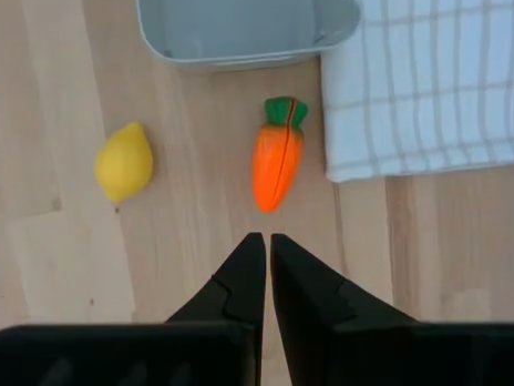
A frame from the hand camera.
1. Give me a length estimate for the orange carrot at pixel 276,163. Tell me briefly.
Probably 8.9 centimetres.
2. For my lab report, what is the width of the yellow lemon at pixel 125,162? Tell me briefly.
The yellow lemon at pixel 125,162: about 4.7 centimetres.
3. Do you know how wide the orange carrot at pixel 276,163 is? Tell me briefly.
I'd say 3.8 centimetres.
